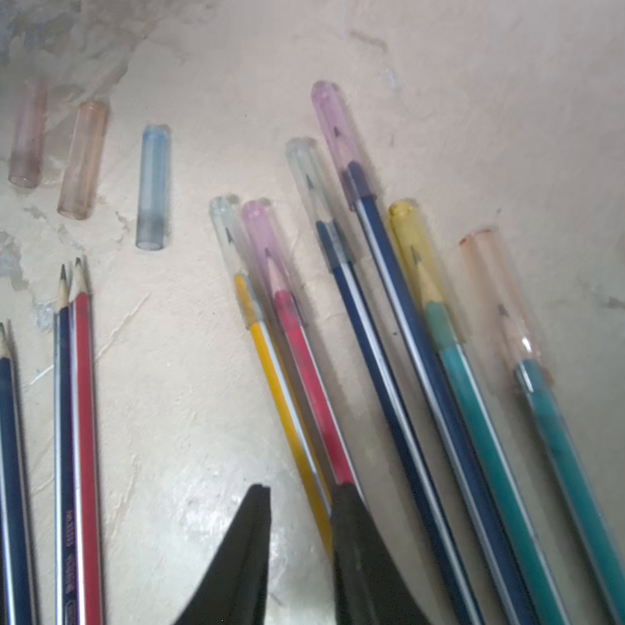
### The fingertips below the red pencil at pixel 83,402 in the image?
yes

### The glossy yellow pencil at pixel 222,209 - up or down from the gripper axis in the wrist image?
up

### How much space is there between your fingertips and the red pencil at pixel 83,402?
9.4 cm

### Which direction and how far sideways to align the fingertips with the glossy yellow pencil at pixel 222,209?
left: 3.2 cm

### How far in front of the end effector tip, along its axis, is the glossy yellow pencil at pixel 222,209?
7.8 cm

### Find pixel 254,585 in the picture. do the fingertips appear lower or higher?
higher

